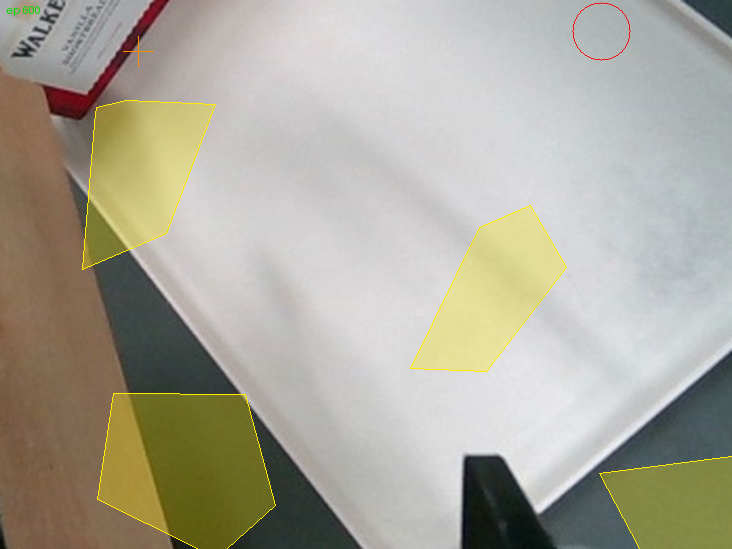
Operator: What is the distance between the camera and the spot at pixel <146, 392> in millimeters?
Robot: 450 millimetres
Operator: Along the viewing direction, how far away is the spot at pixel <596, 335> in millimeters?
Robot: 366 millimetres
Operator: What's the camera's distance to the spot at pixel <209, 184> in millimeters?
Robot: 430 millimetres
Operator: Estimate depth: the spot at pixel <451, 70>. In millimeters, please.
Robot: 382 millimetres
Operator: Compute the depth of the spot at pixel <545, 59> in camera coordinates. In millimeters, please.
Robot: 368 millimetres
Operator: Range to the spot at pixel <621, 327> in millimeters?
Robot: 362 millimetres
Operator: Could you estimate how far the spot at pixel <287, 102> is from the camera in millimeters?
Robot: 412 millimetres
